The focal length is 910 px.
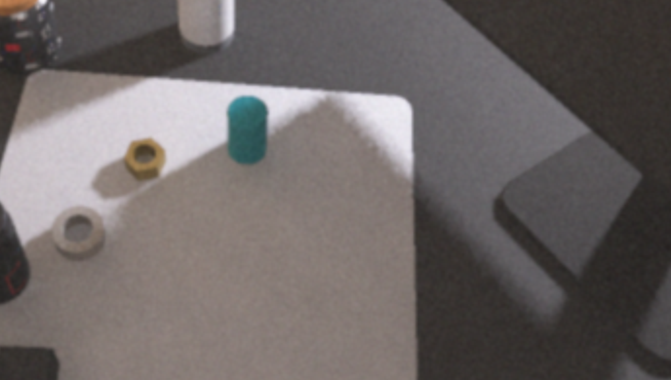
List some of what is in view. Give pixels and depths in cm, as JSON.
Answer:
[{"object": "cylinder", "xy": [246, 129], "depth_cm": 90.5}, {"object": "block", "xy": [26, 373], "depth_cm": 77.7}, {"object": "nut", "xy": [145, 168], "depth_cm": 92.3}]

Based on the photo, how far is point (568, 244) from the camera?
93.9cm

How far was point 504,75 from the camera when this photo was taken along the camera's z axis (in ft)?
3.473

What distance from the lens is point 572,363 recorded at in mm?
886

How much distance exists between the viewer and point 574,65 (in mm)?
890

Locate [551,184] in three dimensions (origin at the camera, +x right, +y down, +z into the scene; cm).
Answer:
(21.1, -0.9, 97.4)

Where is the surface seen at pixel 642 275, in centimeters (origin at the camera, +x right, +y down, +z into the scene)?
(27.9, 7.6, 92.9)

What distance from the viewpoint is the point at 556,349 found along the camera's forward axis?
35.10 inches

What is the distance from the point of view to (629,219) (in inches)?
37.84

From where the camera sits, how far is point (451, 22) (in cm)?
109.5

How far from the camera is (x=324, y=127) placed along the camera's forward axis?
0.996m
